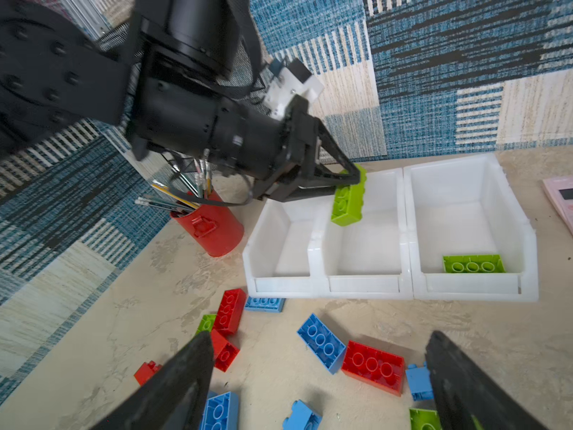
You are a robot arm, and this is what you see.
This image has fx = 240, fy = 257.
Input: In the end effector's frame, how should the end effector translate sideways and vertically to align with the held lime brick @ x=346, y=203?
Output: 3.2 centimetres right, 2.6 centimetres down
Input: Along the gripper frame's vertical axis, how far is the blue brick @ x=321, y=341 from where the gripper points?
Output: 19.0 centimetres down
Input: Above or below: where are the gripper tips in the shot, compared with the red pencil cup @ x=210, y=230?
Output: below
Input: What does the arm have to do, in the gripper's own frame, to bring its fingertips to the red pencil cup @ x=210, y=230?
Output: 20.7 centimetres left, 15.1 centimetres down, 34.3 centimetres forward
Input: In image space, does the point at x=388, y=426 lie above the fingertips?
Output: no
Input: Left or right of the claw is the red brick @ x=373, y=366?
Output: right
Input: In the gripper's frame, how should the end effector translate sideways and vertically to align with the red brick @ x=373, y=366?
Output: 6.1 centimetres right, 17.6 centimetres down
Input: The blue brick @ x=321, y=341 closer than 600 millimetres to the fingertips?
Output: yes
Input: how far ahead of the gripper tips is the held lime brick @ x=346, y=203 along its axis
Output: 18.4 centimetres
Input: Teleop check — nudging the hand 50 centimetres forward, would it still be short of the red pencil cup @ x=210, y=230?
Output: no
